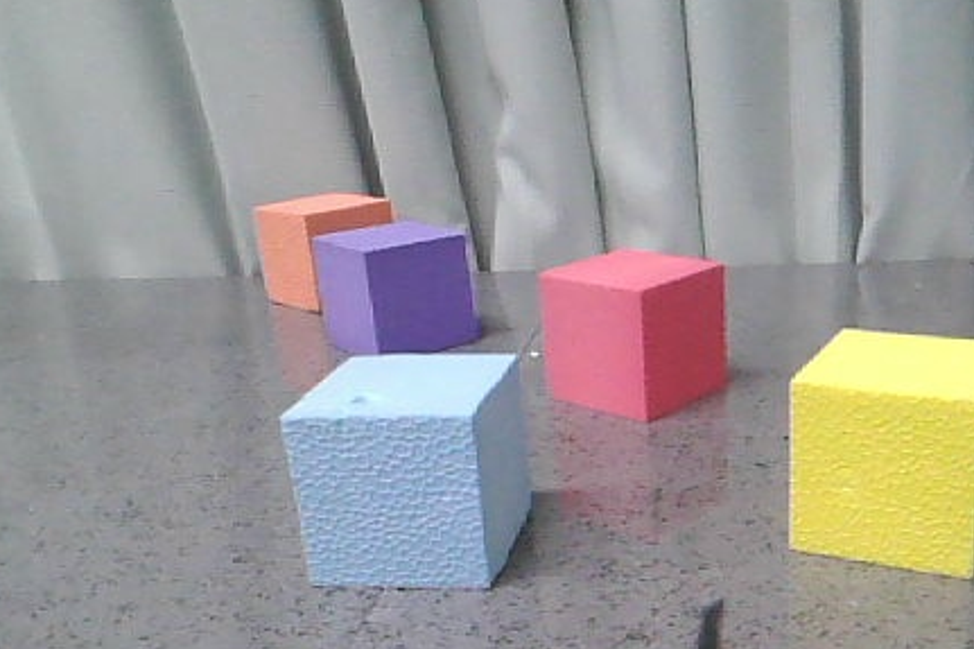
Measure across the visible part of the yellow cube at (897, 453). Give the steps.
Physical size: about 7.9 cm
Edge pixels: (888, 563), (908, 335)
Apparent size = sqrt((908 - 888)^2 + (563 - 335)^2) = 229 px
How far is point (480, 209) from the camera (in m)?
0.78
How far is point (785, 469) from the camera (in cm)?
43.6
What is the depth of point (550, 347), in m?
0.51
